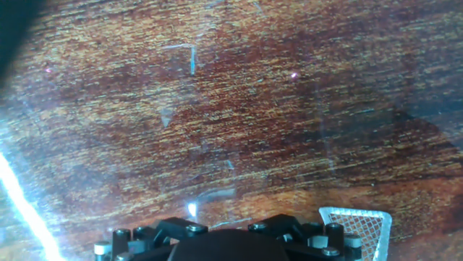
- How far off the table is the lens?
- 22.1 cm
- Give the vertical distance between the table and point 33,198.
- 0.0 cm
